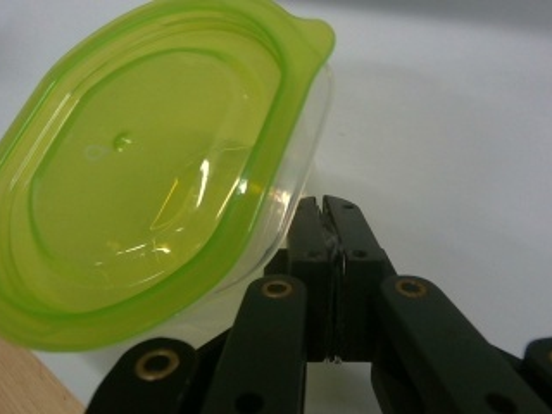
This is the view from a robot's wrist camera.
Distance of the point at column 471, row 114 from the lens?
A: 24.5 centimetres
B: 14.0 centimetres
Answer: B
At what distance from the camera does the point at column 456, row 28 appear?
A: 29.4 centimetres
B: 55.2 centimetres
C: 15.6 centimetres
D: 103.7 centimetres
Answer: C
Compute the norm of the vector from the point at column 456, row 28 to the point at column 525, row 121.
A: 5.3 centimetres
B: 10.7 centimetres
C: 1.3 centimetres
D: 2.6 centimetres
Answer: A
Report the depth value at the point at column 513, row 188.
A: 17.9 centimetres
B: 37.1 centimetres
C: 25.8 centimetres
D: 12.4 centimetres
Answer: D
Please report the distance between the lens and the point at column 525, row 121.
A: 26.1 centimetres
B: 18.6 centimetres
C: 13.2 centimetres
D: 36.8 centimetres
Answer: C
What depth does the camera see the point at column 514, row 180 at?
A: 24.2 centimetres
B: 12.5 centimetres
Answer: B
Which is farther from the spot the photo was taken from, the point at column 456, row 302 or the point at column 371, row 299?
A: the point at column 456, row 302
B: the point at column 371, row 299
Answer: A
